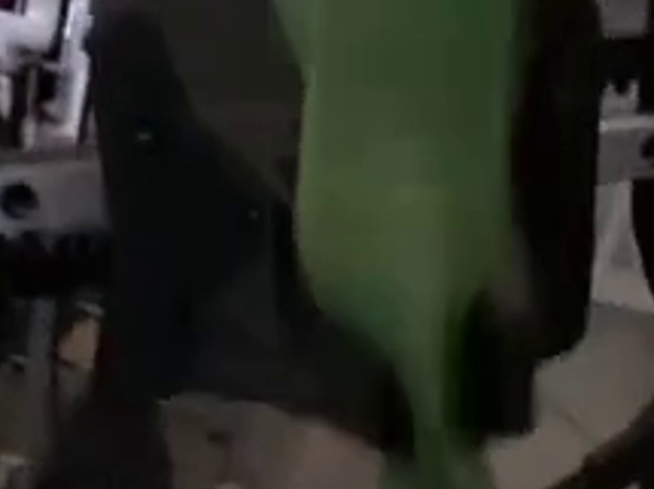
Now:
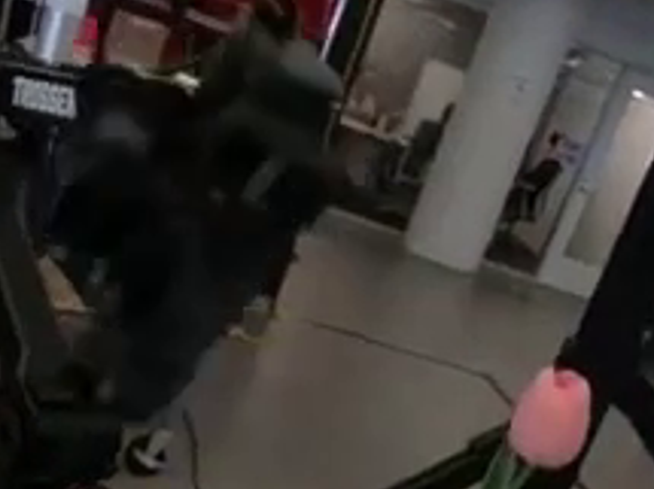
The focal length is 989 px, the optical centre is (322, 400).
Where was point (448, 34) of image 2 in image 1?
hidden
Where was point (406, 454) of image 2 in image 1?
hidden
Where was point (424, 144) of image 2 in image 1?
hidden
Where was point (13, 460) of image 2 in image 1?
out of view
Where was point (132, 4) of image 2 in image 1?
hidden
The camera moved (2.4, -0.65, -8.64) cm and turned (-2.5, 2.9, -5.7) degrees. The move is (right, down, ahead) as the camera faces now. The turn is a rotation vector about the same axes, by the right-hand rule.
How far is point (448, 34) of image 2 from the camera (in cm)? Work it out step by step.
Match in image 1: hidden, so can't triangulate
Depth ≈ 552.2 cm
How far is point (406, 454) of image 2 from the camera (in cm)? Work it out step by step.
Match in image 1: hidden, so can't triangulate
Depth ≈ 381.6 cm
